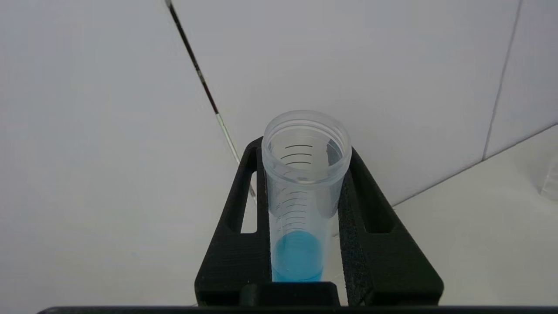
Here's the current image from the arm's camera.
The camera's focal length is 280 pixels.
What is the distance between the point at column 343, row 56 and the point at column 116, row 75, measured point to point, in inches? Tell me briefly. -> I get 8.6in.
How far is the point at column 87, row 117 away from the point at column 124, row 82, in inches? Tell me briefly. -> Looks like 1.8in.
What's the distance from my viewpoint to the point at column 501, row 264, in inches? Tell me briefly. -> Depth: 14.5in.
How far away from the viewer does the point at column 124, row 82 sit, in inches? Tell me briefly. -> I'd estimate 9.4in.
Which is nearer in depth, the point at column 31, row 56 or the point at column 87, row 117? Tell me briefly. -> The nearer one is the point at column 31, row 56.
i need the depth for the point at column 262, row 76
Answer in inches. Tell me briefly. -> Close to 11.0in.
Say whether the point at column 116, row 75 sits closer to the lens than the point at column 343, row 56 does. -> yes
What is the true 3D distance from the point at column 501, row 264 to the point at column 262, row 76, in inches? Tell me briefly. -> About 15.5in.
